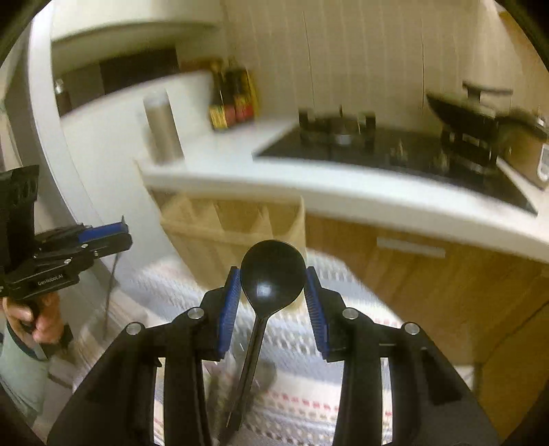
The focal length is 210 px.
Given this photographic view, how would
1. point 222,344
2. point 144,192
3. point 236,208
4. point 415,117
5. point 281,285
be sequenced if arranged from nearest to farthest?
point 222,344 < point 281,285 < point 236,208 < point 144,192 < point 415,117

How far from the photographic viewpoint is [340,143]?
1.553 feet

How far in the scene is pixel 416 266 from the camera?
0.358m

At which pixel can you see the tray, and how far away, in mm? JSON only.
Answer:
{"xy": [192, 226], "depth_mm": 228}

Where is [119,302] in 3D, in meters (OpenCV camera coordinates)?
(-0.313, 0.161, 0.321)

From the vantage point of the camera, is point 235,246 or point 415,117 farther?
point 415,117

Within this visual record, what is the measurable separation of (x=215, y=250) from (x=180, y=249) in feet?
0.242

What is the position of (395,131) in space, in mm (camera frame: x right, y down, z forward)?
(398, -302, 561)

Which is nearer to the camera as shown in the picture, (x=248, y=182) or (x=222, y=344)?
(x=222, y=344)

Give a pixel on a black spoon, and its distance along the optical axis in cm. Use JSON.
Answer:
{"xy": [272, 274], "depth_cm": 11.7}

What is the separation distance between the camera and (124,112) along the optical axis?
414 millimetres

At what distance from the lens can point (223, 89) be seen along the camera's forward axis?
25.56 inches

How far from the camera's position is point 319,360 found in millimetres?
221

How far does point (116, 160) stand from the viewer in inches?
17.25

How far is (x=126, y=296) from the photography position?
0.333 m

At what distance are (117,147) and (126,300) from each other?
39.9 cm

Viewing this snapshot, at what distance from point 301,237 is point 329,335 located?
16.0 cm

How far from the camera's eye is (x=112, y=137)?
1.332 feet

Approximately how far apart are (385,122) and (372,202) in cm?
60.1
